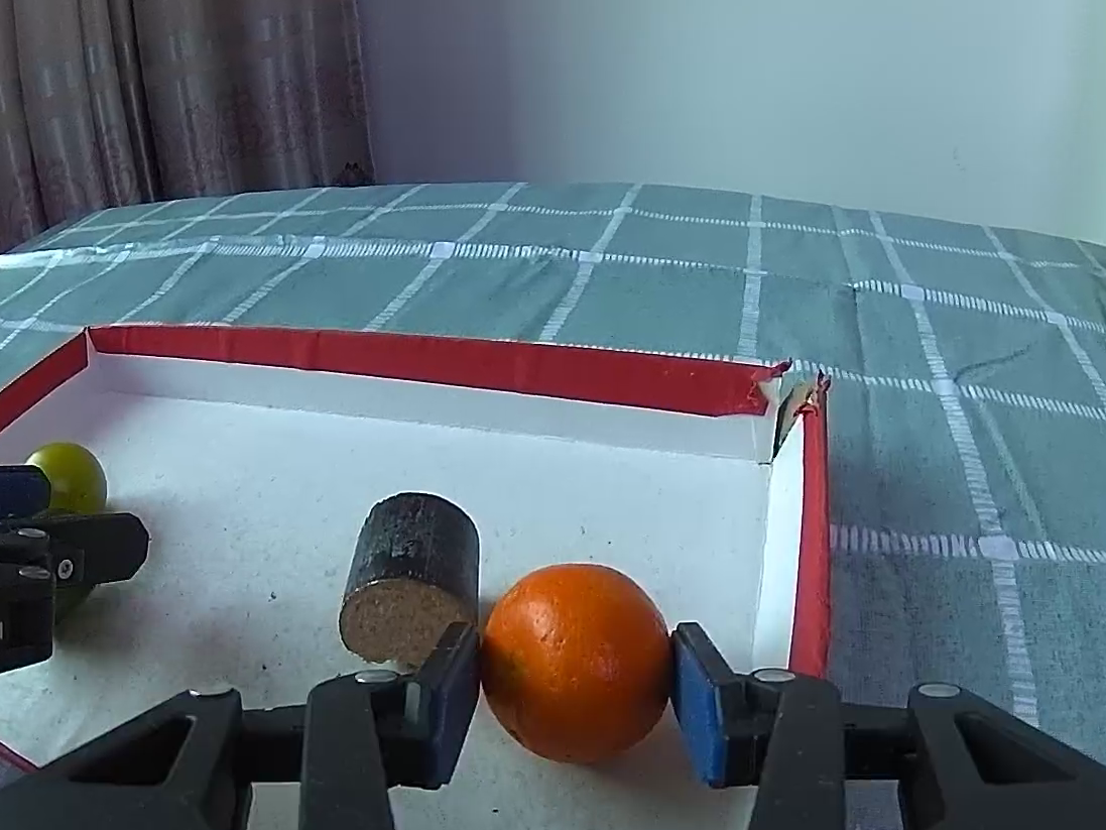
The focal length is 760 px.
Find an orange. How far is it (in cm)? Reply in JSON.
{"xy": [577, 662], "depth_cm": 12.3}
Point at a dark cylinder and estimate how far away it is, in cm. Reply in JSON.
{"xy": [410, 576], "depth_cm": 17.2}
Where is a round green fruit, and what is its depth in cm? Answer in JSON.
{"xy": [73, 470], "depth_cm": 22.3}
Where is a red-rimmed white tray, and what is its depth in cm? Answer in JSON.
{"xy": [420, 354], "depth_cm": 27.2}
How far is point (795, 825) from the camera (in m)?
0.061
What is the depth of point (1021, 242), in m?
0.476
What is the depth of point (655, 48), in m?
0.968
